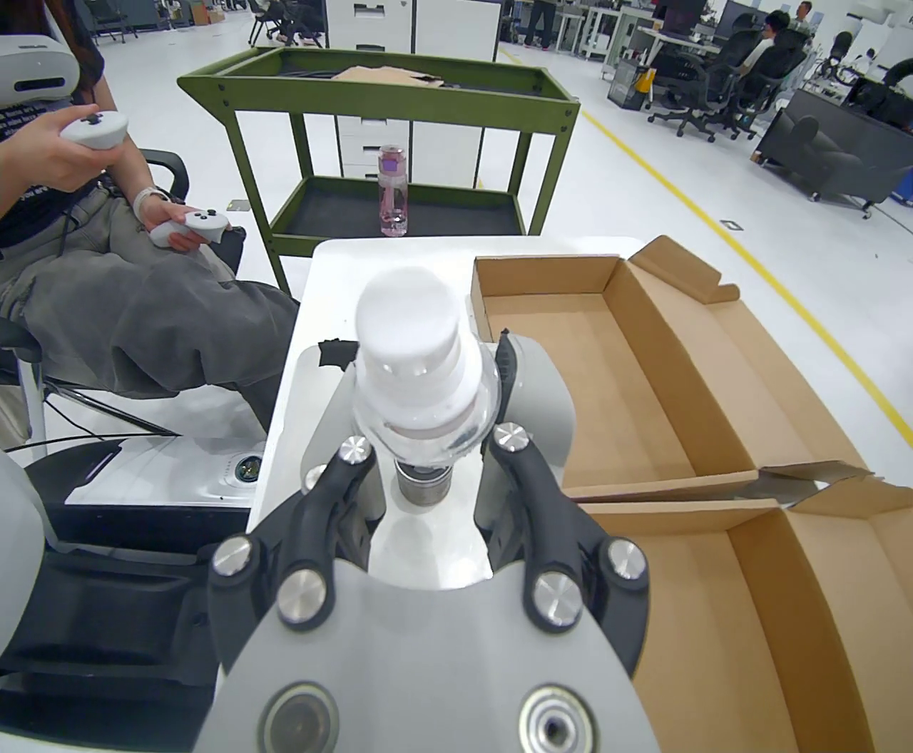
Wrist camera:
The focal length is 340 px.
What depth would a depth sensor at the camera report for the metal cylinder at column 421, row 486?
11.0 inches.
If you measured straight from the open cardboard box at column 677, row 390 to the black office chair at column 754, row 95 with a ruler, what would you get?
185.8 inches.
